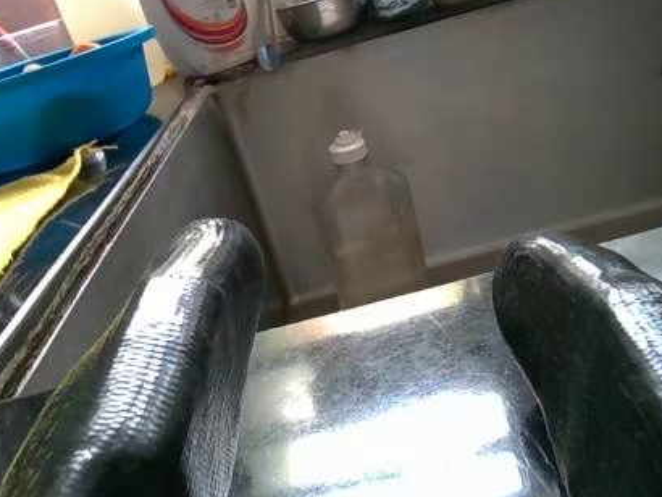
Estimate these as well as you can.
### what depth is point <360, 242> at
About 55.1 centimeters.

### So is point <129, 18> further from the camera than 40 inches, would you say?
no

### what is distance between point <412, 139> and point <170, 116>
~23.9 centimeters

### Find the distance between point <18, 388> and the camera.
It's about 18.8 centimeters away.

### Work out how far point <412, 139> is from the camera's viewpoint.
The camera is 58.8 centimeters from point <412, 139>.

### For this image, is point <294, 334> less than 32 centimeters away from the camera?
yes

